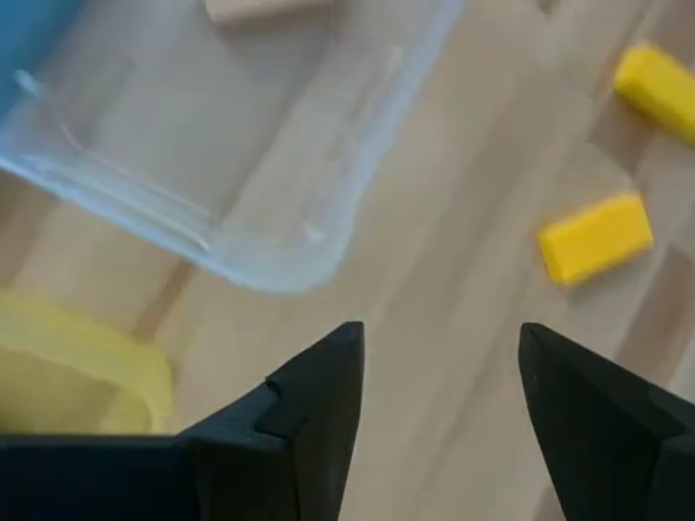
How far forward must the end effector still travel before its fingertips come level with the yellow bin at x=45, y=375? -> about 7.6 cm
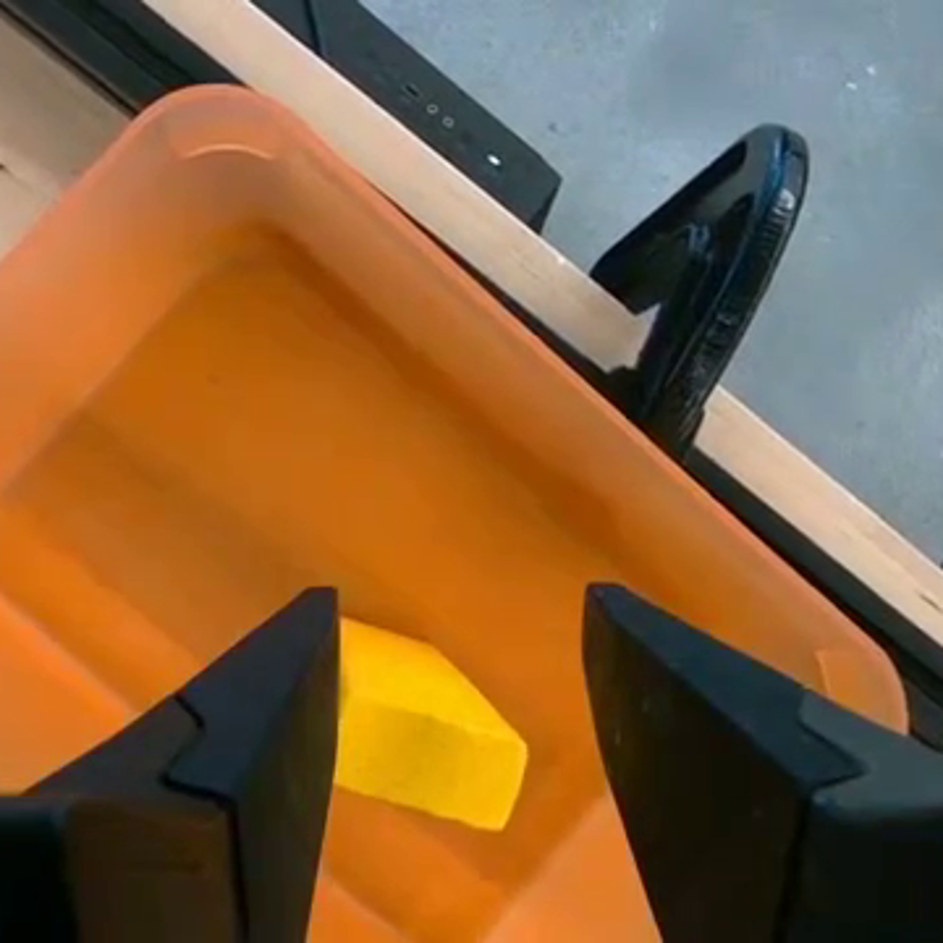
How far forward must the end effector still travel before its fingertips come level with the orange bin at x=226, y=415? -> about 11.6 cm
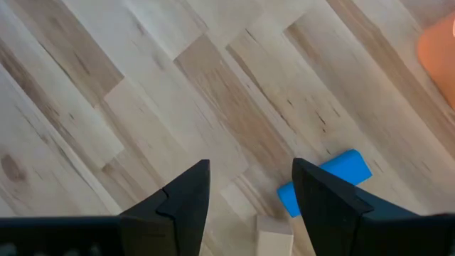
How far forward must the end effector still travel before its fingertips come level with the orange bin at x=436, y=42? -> about 8.8 cm
